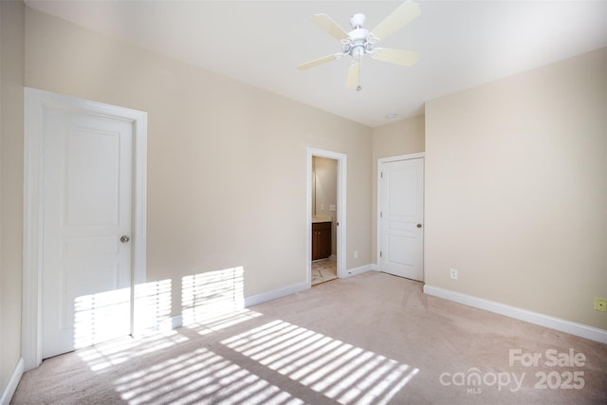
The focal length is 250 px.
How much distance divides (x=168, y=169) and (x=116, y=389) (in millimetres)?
1789

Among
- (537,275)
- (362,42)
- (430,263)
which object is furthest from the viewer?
(430,263)

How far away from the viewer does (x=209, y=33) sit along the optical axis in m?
2.13

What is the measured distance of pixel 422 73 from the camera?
274cm

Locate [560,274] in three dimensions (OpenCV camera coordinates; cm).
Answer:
(262, 74, 252)

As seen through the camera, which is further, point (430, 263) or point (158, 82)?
point (430, 263)

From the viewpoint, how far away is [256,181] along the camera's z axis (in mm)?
3135

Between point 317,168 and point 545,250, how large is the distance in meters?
4.35

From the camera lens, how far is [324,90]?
3189 millimetres

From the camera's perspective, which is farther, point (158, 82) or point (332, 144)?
point (332, 144)

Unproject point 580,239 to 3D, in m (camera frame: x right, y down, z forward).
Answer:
(2.71, 0.36, 2.41)

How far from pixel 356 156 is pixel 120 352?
4.03m

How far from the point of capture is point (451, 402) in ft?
5.17

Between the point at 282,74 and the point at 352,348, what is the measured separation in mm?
2879

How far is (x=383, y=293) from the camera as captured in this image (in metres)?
3.50

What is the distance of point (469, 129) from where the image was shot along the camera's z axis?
124 inches

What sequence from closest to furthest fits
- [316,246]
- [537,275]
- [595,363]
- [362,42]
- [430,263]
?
[362,42] → [595,363] → [537,275] → [430,263] → [316,246]

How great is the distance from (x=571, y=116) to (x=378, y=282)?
302cm

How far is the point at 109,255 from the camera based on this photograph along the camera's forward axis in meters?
2.25

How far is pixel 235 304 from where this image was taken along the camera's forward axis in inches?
116

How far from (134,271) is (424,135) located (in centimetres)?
430

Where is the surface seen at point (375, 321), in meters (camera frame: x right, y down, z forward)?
(0.78, 1.28, 2.68)
